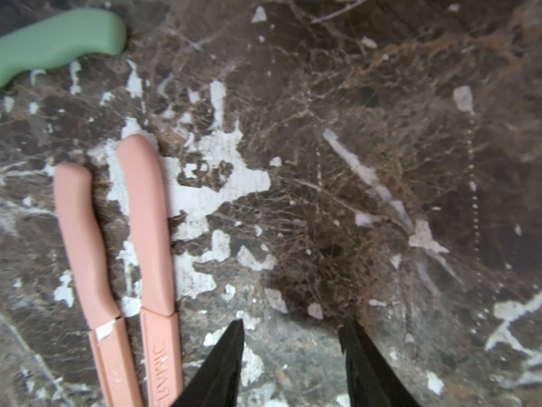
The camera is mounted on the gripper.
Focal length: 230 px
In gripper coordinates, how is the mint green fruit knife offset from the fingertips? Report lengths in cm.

left: 12.5 / up: 10.4 / forward: 7.3

